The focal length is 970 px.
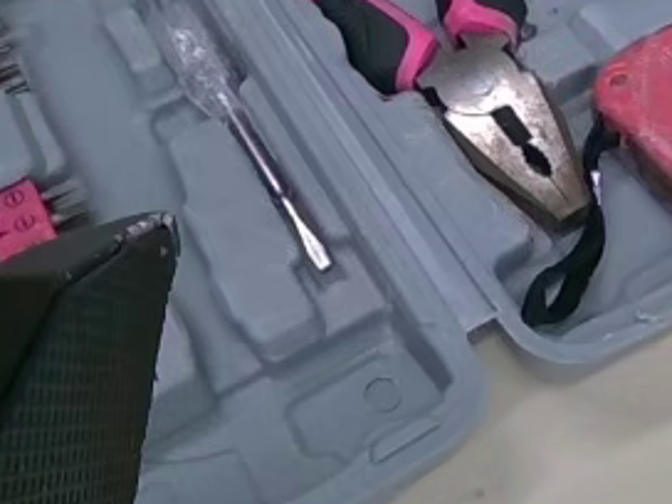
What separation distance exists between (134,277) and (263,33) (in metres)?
0.175

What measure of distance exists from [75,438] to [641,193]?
18.2cm

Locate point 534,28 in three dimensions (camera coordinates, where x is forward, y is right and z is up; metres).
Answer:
(0.254, 0.053, 0.060)

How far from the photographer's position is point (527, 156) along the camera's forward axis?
0.762ft

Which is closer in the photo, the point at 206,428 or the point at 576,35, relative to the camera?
the point at 206,428

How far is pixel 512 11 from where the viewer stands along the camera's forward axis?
0.825ft

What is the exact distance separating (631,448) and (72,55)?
178 millimetres

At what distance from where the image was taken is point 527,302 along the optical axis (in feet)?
0.713

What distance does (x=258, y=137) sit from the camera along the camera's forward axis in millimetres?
247

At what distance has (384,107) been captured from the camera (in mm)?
245

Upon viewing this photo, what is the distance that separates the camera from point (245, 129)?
24.7cm

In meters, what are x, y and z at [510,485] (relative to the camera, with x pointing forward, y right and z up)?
(0.212, 0.038, -0.050)

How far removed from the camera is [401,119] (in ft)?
0.796

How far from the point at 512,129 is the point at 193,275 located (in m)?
0.085

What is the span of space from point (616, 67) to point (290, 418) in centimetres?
11.8

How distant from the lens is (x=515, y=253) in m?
0.222

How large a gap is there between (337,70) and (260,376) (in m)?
0.083

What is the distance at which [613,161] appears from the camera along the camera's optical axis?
0.236 m

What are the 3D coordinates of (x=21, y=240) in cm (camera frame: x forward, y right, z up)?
(23.5, -7.4, 0.3)
